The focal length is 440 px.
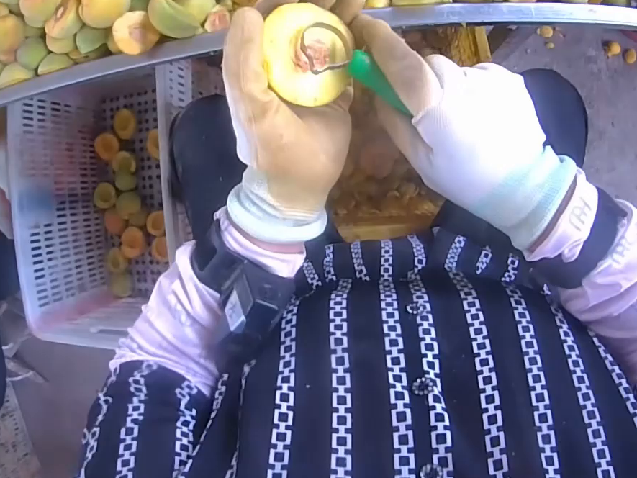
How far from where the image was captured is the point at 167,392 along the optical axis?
0.27 metres

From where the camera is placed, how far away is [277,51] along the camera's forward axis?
237mm

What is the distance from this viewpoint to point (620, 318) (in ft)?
0.82

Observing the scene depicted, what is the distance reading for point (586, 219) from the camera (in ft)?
0.77

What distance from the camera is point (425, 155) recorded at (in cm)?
25.6

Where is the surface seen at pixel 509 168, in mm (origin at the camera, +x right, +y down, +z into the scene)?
(111, -38, 235)

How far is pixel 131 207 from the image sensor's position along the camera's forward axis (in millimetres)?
930

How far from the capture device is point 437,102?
8.93 inches

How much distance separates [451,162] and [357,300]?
118mm

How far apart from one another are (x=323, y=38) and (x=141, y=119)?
32.05 inches

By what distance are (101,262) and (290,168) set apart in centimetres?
87.7

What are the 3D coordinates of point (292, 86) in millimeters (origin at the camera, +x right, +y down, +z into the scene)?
(-15, -90, 249)

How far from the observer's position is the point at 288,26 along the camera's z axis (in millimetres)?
234

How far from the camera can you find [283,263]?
0.963 ft

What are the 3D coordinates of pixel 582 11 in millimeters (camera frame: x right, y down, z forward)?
(291, -234, 365)
